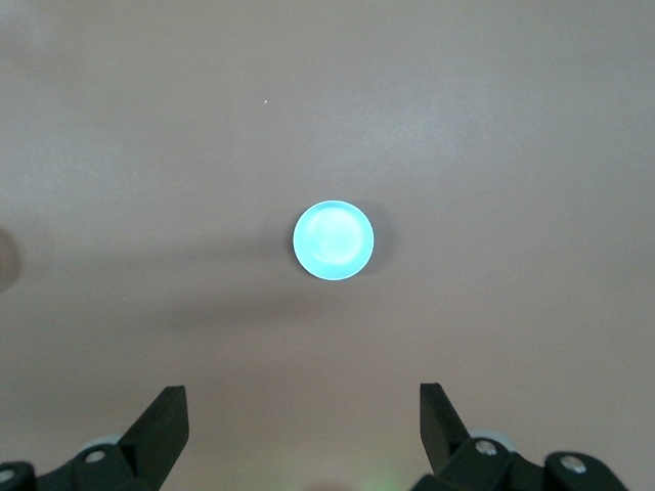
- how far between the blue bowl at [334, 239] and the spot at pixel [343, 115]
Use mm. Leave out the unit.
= 191
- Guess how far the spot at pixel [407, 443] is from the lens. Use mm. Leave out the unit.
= 693
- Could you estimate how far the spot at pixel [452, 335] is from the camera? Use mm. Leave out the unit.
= 654
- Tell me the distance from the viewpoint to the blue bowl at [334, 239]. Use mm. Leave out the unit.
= 626
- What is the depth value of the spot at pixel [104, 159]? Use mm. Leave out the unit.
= 620
